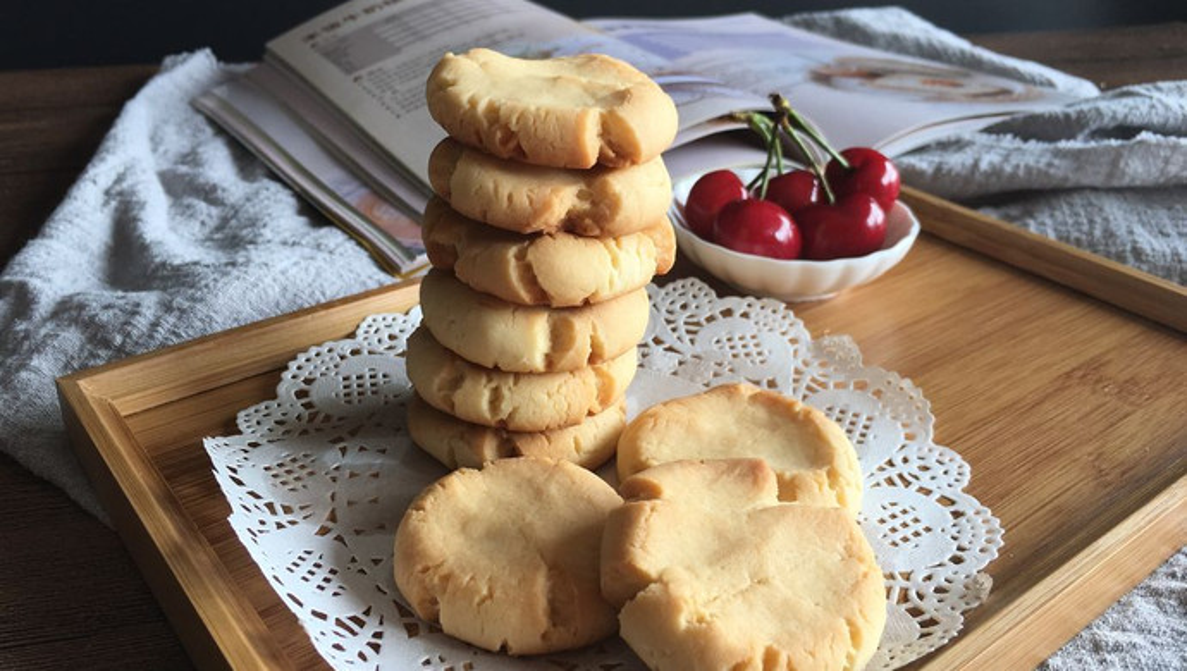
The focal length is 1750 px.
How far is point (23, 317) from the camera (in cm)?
54.7
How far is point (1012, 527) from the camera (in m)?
0.447
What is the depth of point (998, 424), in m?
0.488
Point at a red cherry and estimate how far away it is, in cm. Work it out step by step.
Pixel: (757, 229)
Edges: (718, 219), (800, 240)
Size in the image = √((800 - 718)² + (240 - 219)²) = 85 px
Physical size ≈ 2.6 cm
Distance = focal length × physical size / size in the image = 1750 × 2.6 / 85 = 53.5 cm
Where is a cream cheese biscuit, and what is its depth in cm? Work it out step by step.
Pixel: (546, 260)
Edges: (425, 248), (670, 269)
Size in the image = √((670 - 425)² + (269 - 248)²) = 246 px
Physical size ≈ 6.0 cm
Distance = focal length × physical size / size in the image = 1750 × 6.0 / 246 = 42.7 cm
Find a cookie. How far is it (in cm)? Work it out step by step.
Pixel: (551, 109)
Edges: (425, 92), (675, 124)
Size in the image = √((675 - 425)² + (124 - 92)²) = 252 px
Physical size ≈ 6.1 cm
Distance = focal length × physical size / size in the image = 1750 × 6.1 / 252 = 42.4 cm
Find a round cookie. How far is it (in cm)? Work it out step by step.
Pixel: (749, 436)
Edges: (633, 420), (859, 465)
Size in the image = √((859 - 633)² + (465 - 420)²) = 230 px
Physical size ≈ 5.9 cm
Distance = focal length × physical size / size in the image = 1750 × 5.9 / 230 = 44.9 cm
